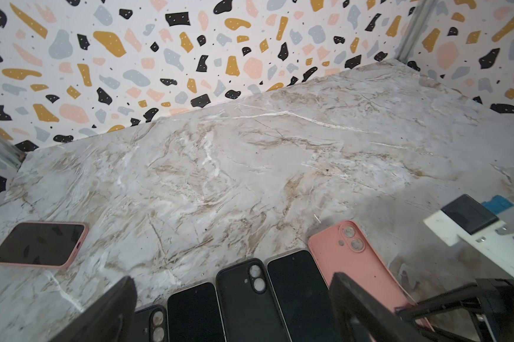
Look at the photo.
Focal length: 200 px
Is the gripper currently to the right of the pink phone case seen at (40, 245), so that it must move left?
yes
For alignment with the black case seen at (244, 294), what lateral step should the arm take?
20 millimeters right
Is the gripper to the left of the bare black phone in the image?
yes
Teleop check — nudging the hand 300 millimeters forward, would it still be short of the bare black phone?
no
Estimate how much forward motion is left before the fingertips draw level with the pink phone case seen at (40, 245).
208 millimeters
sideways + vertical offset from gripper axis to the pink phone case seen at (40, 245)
340 millimeters left, 176 millimeters down
